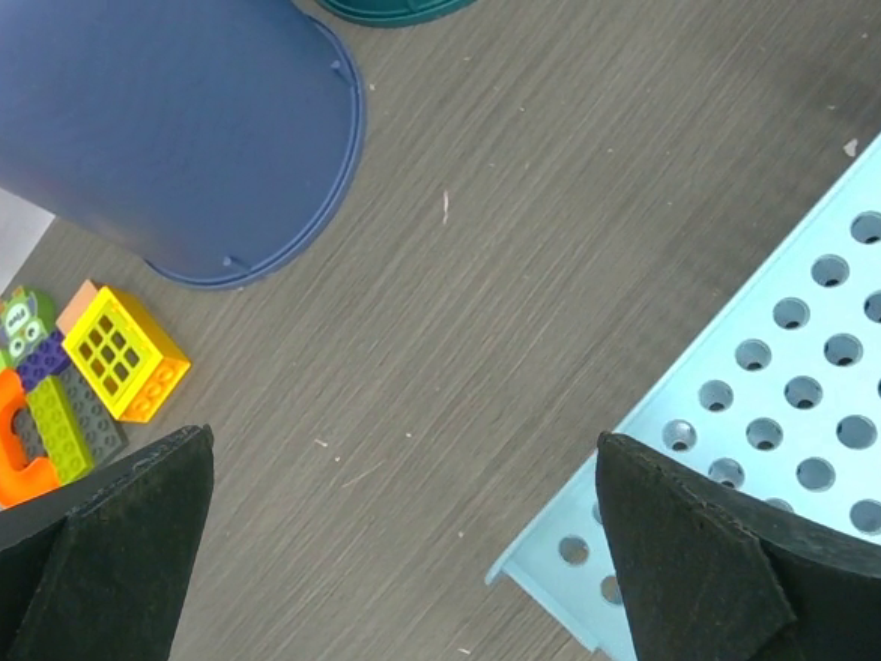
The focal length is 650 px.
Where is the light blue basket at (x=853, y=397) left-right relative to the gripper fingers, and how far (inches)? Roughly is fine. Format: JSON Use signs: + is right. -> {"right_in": 5}
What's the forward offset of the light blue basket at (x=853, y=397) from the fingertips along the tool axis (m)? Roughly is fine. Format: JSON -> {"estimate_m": 0.02}
